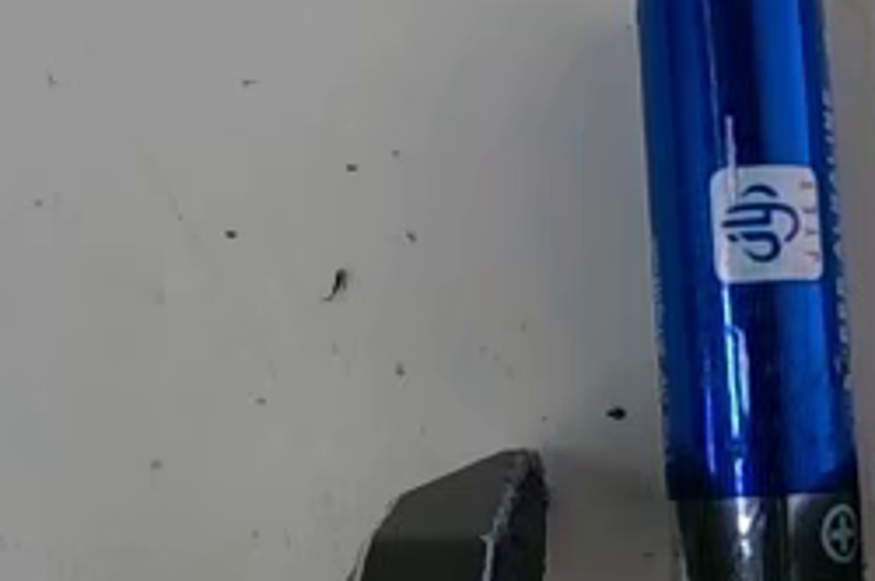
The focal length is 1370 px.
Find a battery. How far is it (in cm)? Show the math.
Location: (750, 260)
Edges: (656, 276), (838, 265)
Apparent size = √((838 - 656)² + (276 - 265)²) = 182 px
True size ≈ 1.3 cm
Distance from the camera = focal length × true size / apparent size = 1370 × 1.3 / 182 = 9.8 cm
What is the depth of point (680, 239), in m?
0.098
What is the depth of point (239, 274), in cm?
10.0
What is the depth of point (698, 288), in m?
0.097
